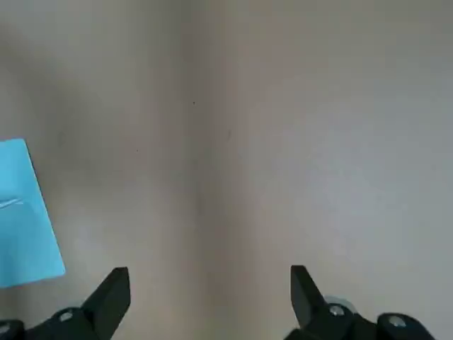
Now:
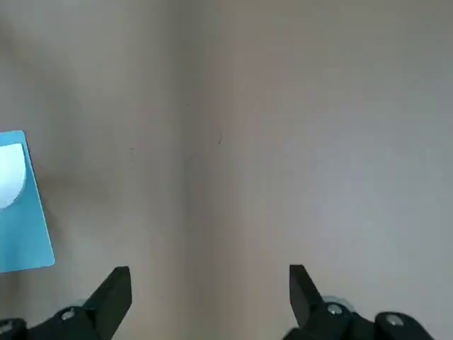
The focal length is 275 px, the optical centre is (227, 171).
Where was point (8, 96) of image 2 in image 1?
[4, 100]
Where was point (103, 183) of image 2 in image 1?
[111, 185]
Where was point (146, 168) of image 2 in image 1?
[154, 166]
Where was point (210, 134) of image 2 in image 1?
[218, 128]
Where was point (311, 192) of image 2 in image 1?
[323, 181]
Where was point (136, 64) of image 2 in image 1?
[138, 59]
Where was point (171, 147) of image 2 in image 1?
[179, 143]
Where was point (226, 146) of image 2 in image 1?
[235, 139]
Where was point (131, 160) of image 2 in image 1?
[138, 159]
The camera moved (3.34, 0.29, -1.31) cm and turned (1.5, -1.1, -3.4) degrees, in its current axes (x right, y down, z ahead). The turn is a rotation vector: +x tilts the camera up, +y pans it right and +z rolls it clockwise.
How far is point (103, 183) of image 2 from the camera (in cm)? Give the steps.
In image 1: (111, 185)
Lens distortion: small
Without the rotation = (111, 185) rotated by (-1.5, 1.1, 3.4) degrees = (116, 185)
Parallax in x = 116 − 103 = 13 px
Pixels from centre = 116 − 227 = -111 px
Depth = (focal length × move right − pixels from centre × move ahead) ÷ parallax = (275 × 3.34 − (-111) × (-1.31)) ÷ 13 = (918.5 − 145.41) ÷ 13 = 773.09 ÷ 13 = 59.5 cm
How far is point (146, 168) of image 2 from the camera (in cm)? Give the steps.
In image 1: (154, 166)
Lens distortion: small
Without the rotation = (154, 166) rotated by (-1.5, 1.1, 3.4) degrees = (160, 169)
Parallax in x = 160 − 146 = 14 px
Pixels from centre = 160 − 227 = -67 px
Depth = (focal length × move right − pixels from centre × move ahead) ÷ parallax = (275 × 3.34 − (-67) × (-1.31)) ÷ 14 = (918.5 − 87.77) ÷ 14 = 830.73 ÷ 14 = 59.3 cm
